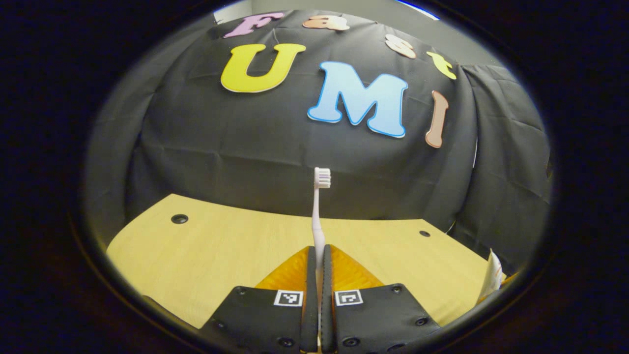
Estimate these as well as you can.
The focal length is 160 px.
In the actual world, the surface at <390, 278> is how far from the surface at <402, 95> in mm? No need to be exact. -> 695
Which of these two is further from the camera: the surface at <200, 228>, the surface at <402, 95>? -> surface at <402, 95>
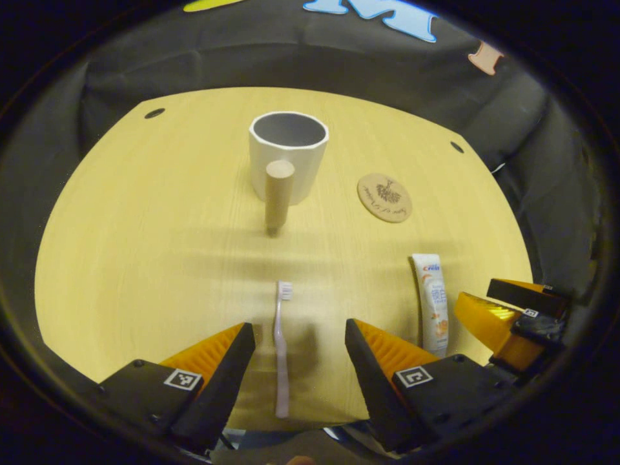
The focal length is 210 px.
In the actual world, the surface at <220, 227> is how far from the surface at <374, 365> in mm? No need to be exact. -> 193
Which of these two is further from the camera: the surface at <136, 198>, the surface at <374, 365>? -> surface at <136, 198>
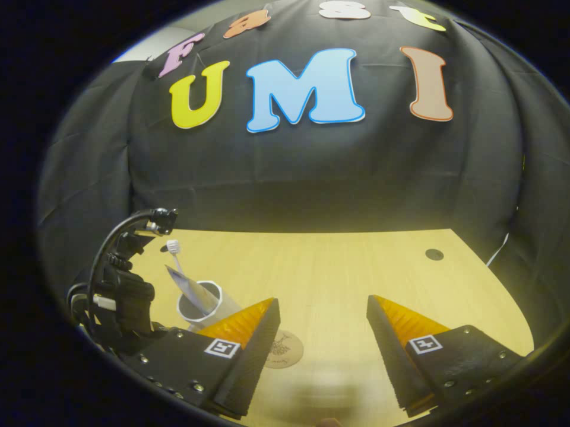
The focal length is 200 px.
In the actual world, the surface at <287, 359> is how far from the surface at <390, 246> in mm? No need to be exact. -> 412
Which of these two is further from the camera: the surface at <390, 246>, the surface at <313, 319>? -> surface at <390, 246>
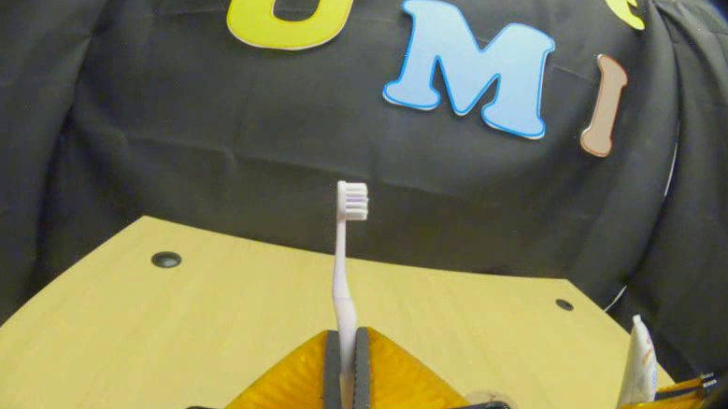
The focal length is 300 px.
In the actual world, the surface at <483, 305> is how far from the surface at <456, 333> in mm? No need to be exact. -> 140
Which of these two is further from the camera: the surface at <539, 359>, the surface at <483, 305>? -> surface at <483, 305>
